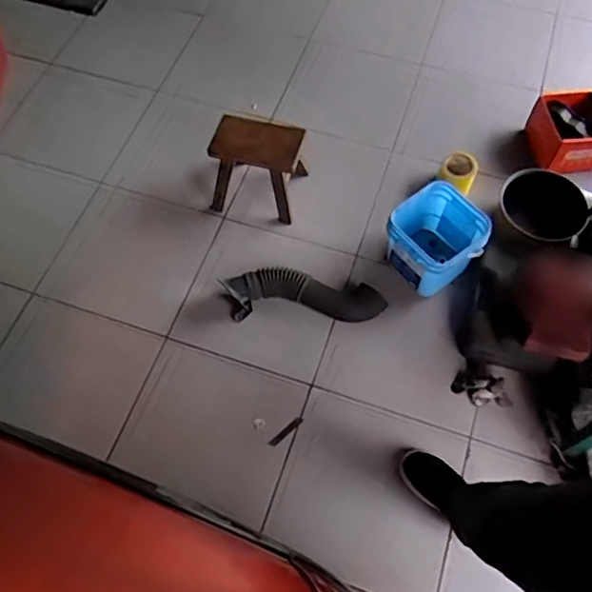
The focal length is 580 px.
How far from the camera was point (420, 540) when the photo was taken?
4.217 ft

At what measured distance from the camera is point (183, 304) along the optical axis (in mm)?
1558

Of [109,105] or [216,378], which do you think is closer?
[216,378]

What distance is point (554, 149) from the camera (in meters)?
1.684

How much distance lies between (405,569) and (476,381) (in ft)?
1.543

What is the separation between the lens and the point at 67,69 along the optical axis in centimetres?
199.1

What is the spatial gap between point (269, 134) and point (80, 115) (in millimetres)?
920

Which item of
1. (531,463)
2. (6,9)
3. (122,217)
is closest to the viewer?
(531,463)

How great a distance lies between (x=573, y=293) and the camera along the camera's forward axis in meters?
1.456

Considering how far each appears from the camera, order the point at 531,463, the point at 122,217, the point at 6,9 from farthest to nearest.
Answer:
the point at 6,9 > the point at 122,217 > the point at 531,463

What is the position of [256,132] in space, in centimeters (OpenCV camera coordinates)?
(-10.3, -42.6, 152.1)

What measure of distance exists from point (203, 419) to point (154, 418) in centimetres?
11.2

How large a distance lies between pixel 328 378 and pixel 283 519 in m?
0.351

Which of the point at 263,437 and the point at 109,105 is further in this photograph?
the point at 109,105

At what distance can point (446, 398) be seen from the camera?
1.449 m

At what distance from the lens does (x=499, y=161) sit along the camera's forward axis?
1.837 meters

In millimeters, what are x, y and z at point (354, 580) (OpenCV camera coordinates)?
(127, 615, 1262)

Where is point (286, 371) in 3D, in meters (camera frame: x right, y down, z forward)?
(-0.023, 0.191, 1.468)

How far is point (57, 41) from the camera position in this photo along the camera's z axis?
6.746ft

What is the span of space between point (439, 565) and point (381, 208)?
0.969 m

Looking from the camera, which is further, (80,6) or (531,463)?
(80,6)

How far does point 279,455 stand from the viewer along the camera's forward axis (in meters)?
1.370

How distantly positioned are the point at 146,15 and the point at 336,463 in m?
1.697
